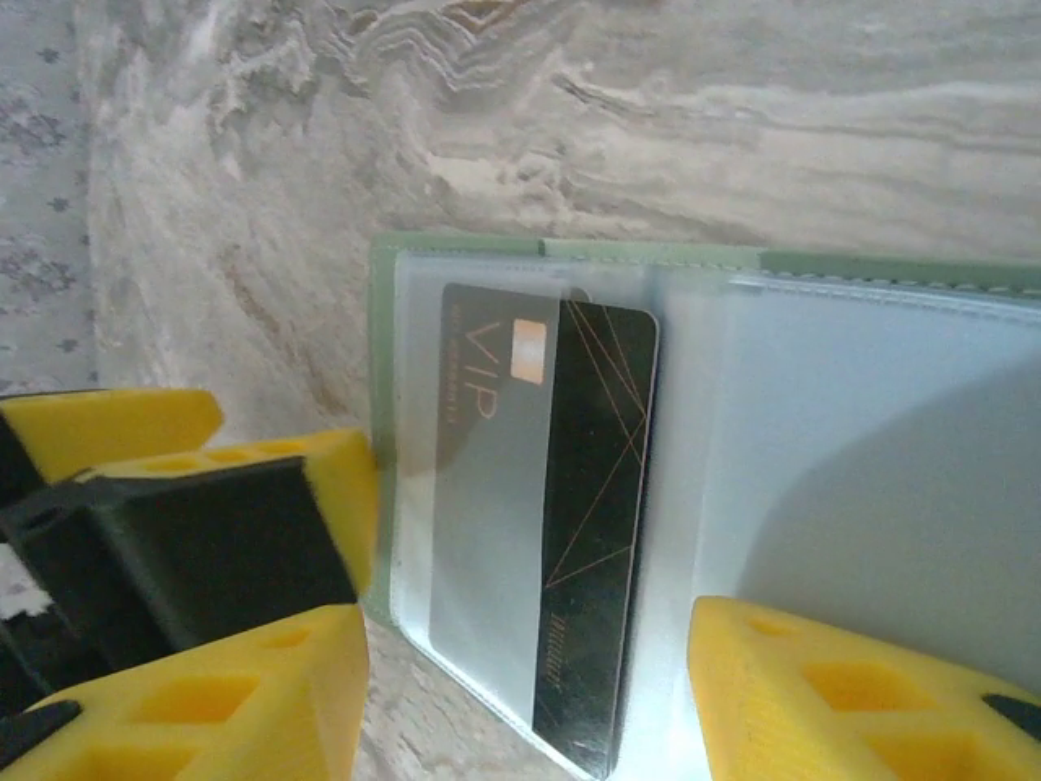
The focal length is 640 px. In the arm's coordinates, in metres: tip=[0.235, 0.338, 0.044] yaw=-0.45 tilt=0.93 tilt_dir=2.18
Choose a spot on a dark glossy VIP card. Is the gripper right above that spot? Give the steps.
Dark glossy VIP card: at (561, 537)
Where the gripper would land: (647, 588)
Offset right in the picture ≈ -0.019 m
Offset up in the picture ≈ 0.005 m
Picture right, in the arm's axes = (cos(yaw), sin(yaw)) = (cos(-0.45), sin(-0.45)) = (0.900, -0.435)
Picture up, in the arm's axes = (-sin(yaw), cos(yaw)) = (0.435, 0.900)
Move = offset right × picture right + offset up × picture up = -0.019 × (0.900, -0.435) + 0.005 × (0.435, 0.900) = (-0.015, 0.013) m
Goal = tip + move = (0.235, 0.338) + (-0.015, 0.013) = (0.220, 0.351) m
Length of the move = √((-0.015)² + 0.013²) = 0.01985 m
Lined up (within 0.02 m)? 0.01985 < 0.02, so yes
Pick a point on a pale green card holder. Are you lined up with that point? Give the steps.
Pale green card holder: at (386, 342)
Where the gripper would land: (647, 588)
Offset right in the picture ≈ -0.085 m
Offset up in the picture ≈ 0.047 m
Picture right, in the arm's axes = (cos(yaw), sin(yaw)) = (cos(-0.45), sin(-0.45)) = (0.900, -0.435)
Picture up, in the arm's axes = (-sin(yaw), cos(yaw)) = (0.435, 0.900)
Move = offset right × picture right + offset up × picture up = -0.085 × (0.900, -0.435) + 0.047 × (0.435, 0.900) = (-0.056, 0.079) m
Goal = tip + move = (0.235, 0.338) + (-0.056, 0.079) = (0.179, 0.417) m
Length of the move = √((-0.056)² + 0.079²) = 0.097 m
Lined up (within 0.02 m)? 0.097 ≥ 0.02, so no
